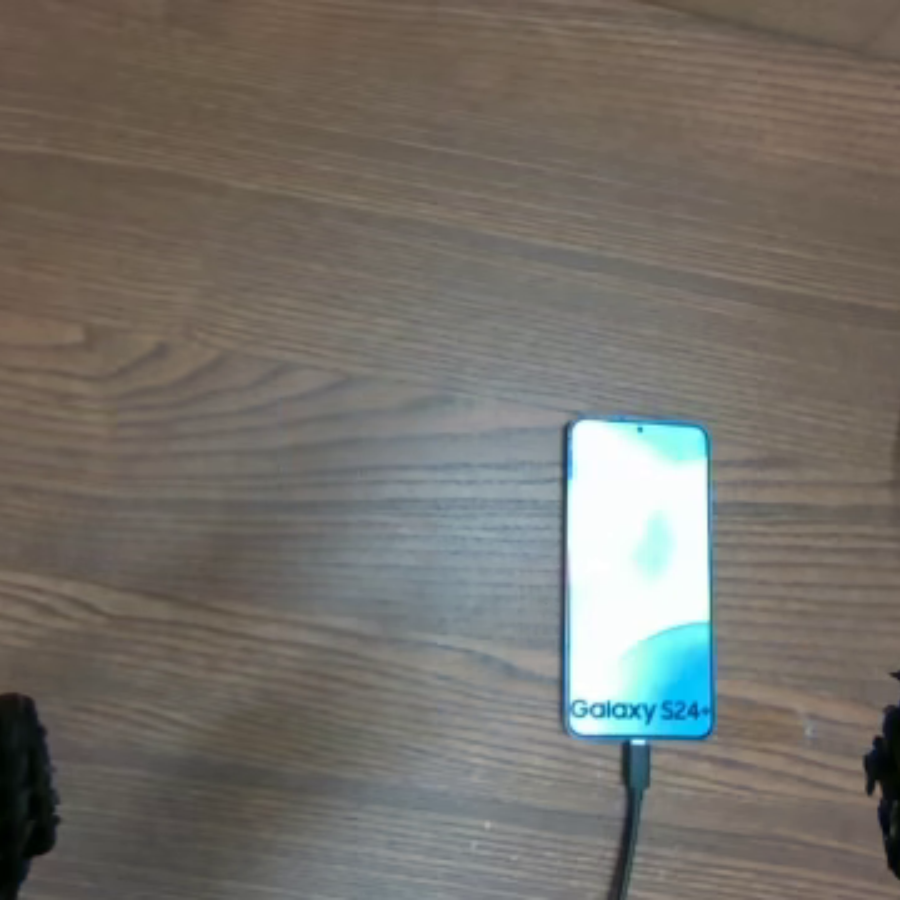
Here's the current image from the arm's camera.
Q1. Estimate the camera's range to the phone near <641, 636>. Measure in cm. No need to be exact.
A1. Around 40 cm.

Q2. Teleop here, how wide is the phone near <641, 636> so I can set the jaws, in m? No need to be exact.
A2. 0.07 m or so.

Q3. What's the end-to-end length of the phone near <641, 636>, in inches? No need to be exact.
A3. 6 in end to end.

